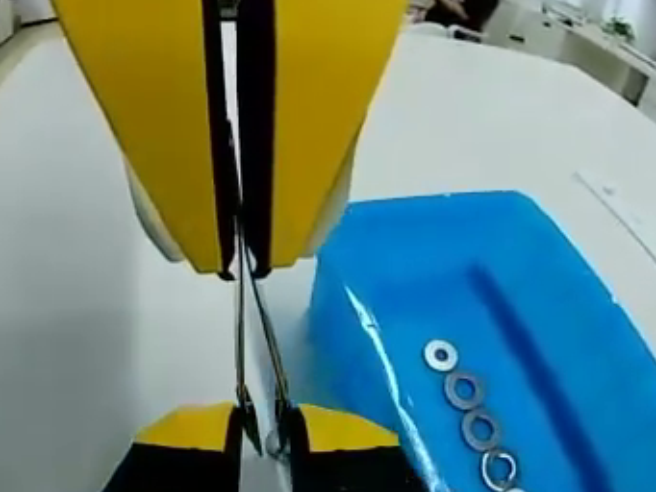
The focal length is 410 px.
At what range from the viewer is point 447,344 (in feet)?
0.585

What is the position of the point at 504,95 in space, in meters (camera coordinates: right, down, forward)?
(0.241, -0.194, 0.479)

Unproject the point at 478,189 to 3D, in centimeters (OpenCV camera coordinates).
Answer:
(11.4, -4.1, 29.0)

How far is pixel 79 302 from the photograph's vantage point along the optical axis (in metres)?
0.162

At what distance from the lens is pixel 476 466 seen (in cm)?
13.8

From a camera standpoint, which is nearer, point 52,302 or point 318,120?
point 318,120

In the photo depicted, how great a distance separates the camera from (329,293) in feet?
0.486

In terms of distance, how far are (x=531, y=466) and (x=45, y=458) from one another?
7.58 inches

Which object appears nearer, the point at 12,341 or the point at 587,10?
the point at 12,341

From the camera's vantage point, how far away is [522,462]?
0.460ft

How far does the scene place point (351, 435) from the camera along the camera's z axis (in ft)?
0.292

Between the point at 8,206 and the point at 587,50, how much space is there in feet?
10.556

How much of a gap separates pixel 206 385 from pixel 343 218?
0.280ft

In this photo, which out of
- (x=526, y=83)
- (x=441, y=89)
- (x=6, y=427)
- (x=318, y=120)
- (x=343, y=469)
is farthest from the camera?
(x=526, y=83)

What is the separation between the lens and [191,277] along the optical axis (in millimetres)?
187

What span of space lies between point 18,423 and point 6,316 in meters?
0.058

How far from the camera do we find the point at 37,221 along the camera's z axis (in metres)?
0.191
